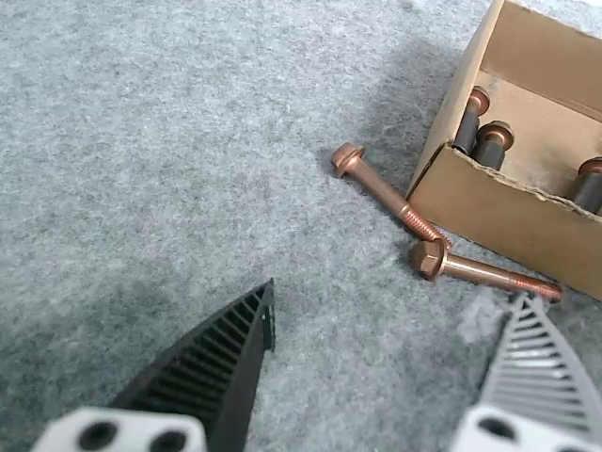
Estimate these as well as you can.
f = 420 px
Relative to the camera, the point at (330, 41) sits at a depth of 29.0 cm.
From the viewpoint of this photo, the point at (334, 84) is 26.5 cm away.
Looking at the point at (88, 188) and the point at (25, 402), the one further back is the point at (88, 188).
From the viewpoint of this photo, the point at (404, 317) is 18.3 cm away.
